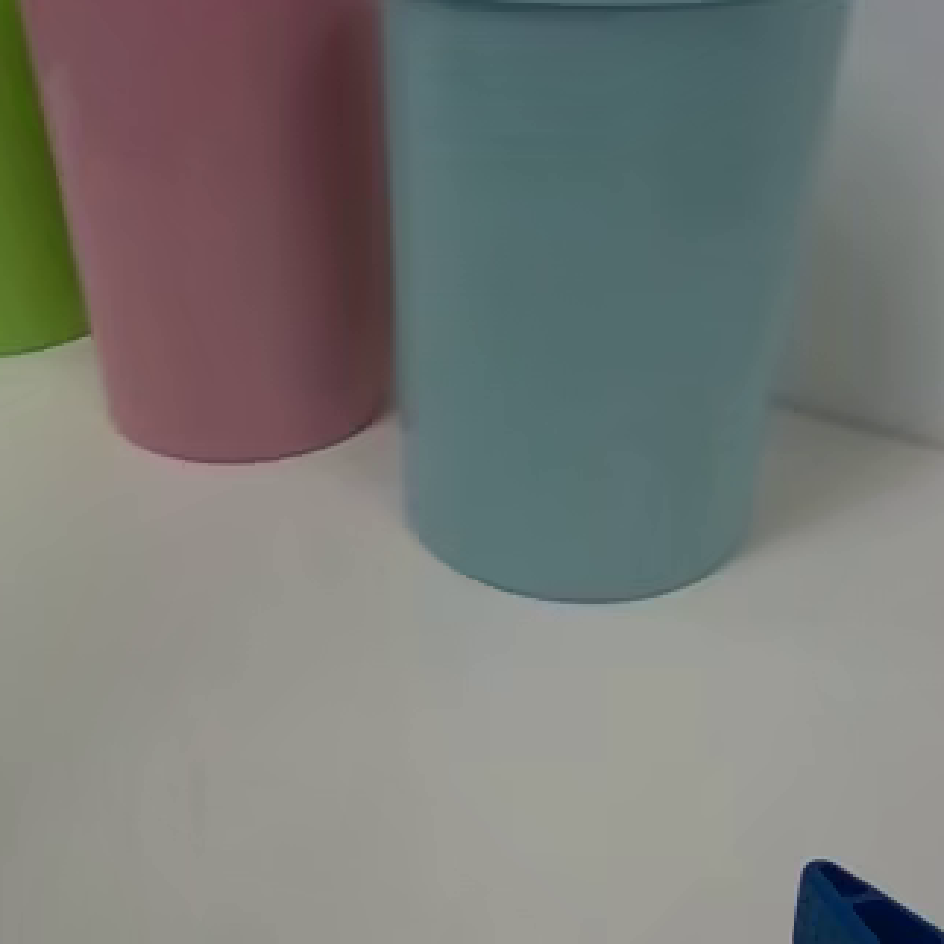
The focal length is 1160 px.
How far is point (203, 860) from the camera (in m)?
0.360
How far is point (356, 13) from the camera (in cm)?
45.7
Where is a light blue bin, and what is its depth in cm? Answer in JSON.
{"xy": [611, 250], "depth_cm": 37.0}
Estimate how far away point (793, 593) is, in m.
0.458
